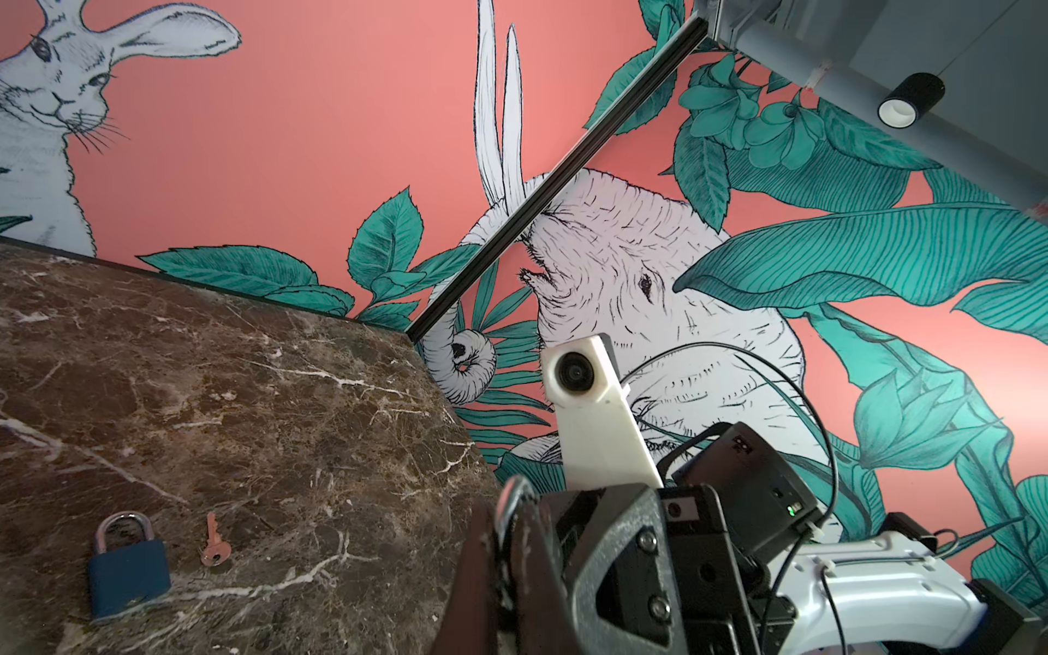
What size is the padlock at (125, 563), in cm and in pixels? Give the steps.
Physical span: about 6.6 cm
Opposite edges: (117, 513), (133, 604)
Span in the image = sqrt((133 - 117)^2 + (604 - 513)^2) = 92 px
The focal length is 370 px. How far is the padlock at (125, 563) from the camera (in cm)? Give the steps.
Distance = focal length * physical span / span in the image = 370 * 6.6 / 92 = 26.5 cm
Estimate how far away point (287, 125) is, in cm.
47.0
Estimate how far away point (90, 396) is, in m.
0.31
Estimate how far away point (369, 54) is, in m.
0.47
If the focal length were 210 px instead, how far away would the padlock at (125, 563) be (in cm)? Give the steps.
Distance = focal length * physical span / span in the image = 210 * 6.6 / 92 = 15.1 cm
